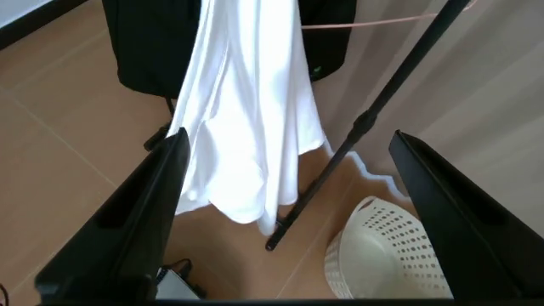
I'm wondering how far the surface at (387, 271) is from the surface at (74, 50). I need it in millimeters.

1947

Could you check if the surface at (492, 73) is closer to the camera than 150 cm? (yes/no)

yes

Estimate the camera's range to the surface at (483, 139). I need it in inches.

33.5

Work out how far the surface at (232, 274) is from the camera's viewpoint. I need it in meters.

1.117

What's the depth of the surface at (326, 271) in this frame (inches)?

43.4

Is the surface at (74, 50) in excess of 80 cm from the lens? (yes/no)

yes

